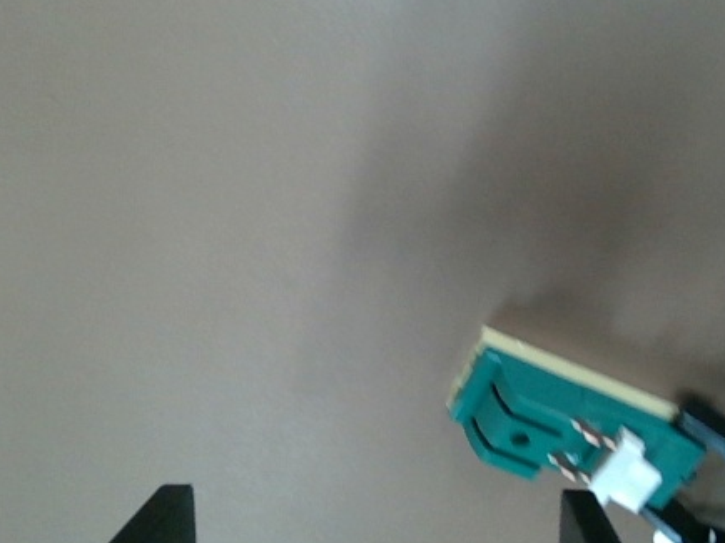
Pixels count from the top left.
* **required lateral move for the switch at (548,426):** right
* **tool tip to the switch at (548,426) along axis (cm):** 12.3
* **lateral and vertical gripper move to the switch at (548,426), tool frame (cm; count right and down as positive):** 6.7, 2.5
